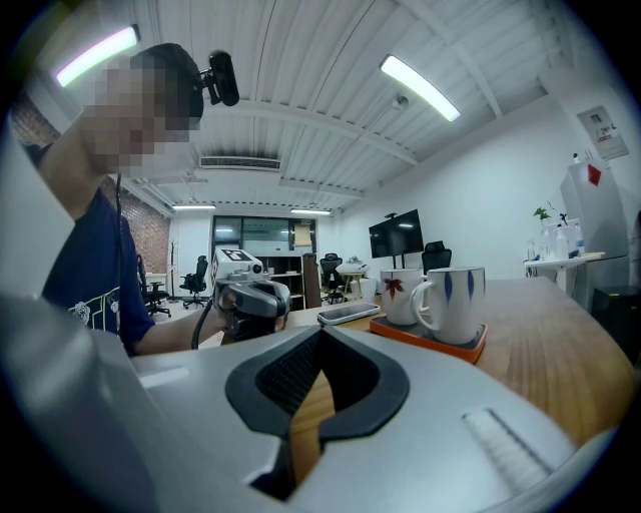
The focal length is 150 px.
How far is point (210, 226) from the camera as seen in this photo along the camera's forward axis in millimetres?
3924

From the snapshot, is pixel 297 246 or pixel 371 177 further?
pixel 297 246

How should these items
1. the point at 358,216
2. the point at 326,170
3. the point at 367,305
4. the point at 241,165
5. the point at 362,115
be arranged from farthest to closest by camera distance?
the point at 358,216
the point at 326,170
the point at 241,165
the point at 362,115
the point at 367,305

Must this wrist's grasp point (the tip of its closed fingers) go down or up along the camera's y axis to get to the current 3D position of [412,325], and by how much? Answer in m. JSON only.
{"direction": "down", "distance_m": 0.066}

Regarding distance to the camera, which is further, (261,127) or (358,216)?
(358,216)

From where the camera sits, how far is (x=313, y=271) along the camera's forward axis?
6.926 ft

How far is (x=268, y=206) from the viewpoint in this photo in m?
4.626

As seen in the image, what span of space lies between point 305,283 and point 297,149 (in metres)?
2.326

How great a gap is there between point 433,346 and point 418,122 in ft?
9.744

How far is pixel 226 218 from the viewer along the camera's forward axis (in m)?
4.318

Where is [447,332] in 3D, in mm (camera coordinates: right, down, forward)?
(150, 98, 139)

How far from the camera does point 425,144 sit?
7.016 feet

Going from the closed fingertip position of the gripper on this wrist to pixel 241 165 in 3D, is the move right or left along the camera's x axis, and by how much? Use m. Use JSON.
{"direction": "left", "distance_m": 1.395}

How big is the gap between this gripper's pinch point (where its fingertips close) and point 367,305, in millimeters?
339

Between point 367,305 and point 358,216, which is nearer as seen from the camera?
point 367,305

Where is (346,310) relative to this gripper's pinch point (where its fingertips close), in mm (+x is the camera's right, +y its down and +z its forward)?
(66, 98, 261)

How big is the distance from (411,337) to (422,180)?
10.573 ft

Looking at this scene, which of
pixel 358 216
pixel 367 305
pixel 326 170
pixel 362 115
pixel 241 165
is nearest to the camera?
pixel 367 305

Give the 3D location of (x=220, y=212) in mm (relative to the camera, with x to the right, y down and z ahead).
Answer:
(-3243, -1211, 4199)

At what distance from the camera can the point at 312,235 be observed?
4935mm

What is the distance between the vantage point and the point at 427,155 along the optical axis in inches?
89.34

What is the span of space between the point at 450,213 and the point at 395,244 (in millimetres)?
1110

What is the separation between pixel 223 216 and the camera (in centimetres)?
428.4

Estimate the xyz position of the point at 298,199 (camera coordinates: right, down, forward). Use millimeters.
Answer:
(-723, -1547, 4405)

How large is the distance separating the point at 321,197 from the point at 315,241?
1403 millimetres

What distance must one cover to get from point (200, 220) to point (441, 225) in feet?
19.359

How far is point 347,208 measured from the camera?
489.1 cm
